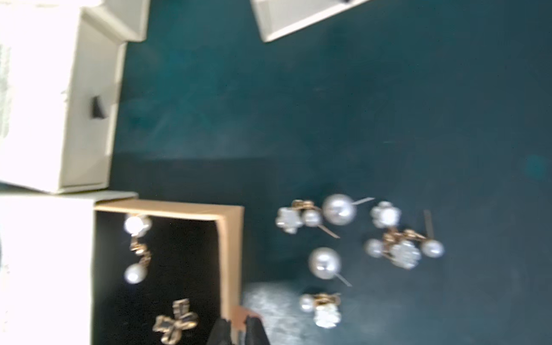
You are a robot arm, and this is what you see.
The spot at pixel <332, 133> appears at a camera distance of 15.3 centimetres.
The spot at pixel <300, 108> appears at a camera distance of 15.3 centimetres.
The spot at pixel <189, 73> appears at a camera distance of 15.4 centimetres.
The spot at pixel <297, 95> appears at a camera distance of 15.3 centimetres.
